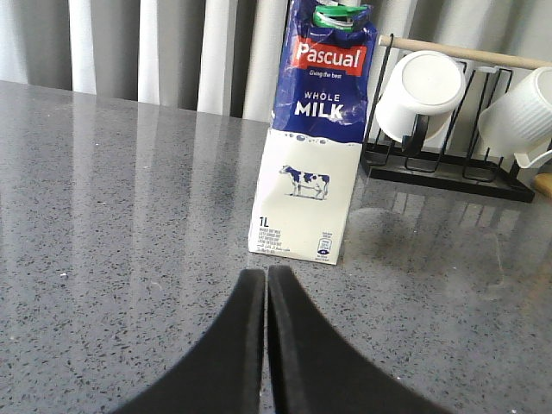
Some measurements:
> Could you tell me whether the cup near (426, 85) would fit into a gap 2 inches wide? (Y/N)
N
